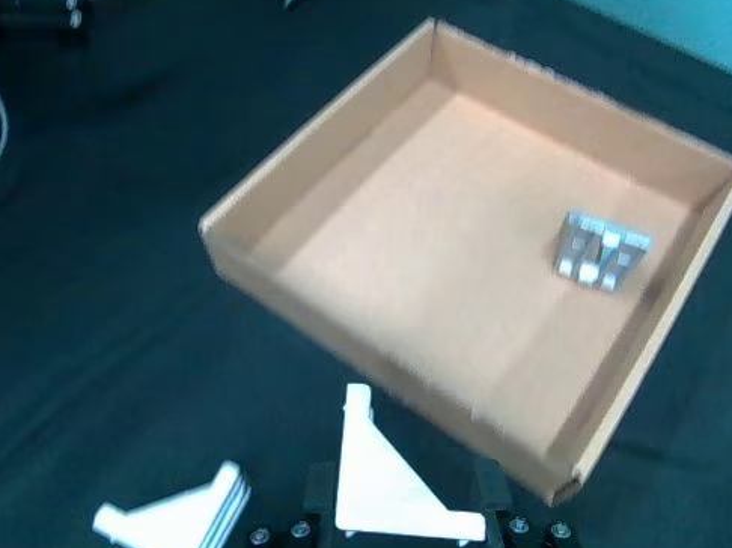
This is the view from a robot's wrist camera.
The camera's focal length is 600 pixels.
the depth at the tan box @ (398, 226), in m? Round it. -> 0.33m
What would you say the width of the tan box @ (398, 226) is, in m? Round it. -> 0.20m
